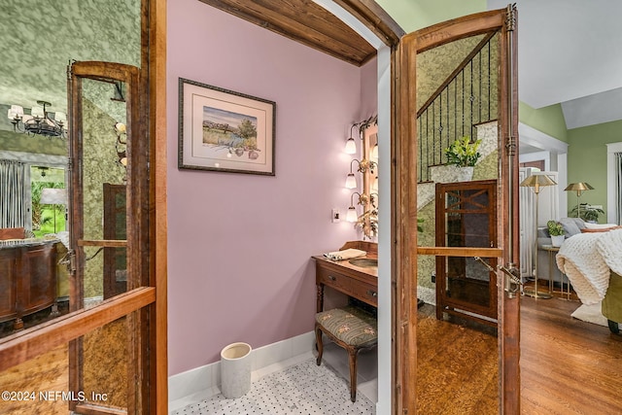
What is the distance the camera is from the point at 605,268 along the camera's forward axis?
2.34 meters

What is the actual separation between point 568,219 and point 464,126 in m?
4.56

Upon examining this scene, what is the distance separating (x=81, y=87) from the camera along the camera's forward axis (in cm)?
61

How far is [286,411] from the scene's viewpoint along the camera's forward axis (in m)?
1.63

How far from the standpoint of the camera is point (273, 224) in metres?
2.14

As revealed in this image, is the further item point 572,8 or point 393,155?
point 572,8

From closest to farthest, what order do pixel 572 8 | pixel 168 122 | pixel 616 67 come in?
pixel 168 122 < pixel 572 8 < pixel 616 67

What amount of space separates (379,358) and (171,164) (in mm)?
1750

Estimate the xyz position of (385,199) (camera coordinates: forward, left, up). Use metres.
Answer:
(1.33, -0.39, 0.04)

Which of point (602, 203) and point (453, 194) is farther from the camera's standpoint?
point (602, 203)

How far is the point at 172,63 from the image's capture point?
172 cm

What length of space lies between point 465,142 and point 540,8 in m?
2.42

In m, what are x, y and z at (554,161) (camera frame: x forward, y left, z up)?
(5.20, -4.94, 0.93)

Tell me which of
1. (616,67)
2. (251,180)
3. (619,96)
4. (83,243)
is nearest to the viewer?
(83,243)

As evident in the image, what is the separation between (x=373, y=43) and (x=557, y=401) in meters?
2.47

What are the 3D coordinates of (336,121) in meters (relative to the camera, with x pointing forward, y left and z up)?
(2.51, -0.25, 0.84)

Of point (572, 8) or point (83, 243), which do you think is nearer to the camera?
point (83, 243)

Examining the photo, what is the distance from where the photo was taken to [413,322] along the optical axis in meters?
1.23

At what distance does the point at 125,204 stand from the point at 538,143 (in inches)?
239

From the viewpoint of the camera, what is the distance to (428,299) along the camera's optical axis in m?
1.30

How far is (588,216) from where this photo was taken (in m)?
4.82

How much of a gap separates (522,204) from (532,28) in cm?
301

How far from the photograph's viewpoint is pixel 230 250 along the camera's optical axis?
1938 millimetres
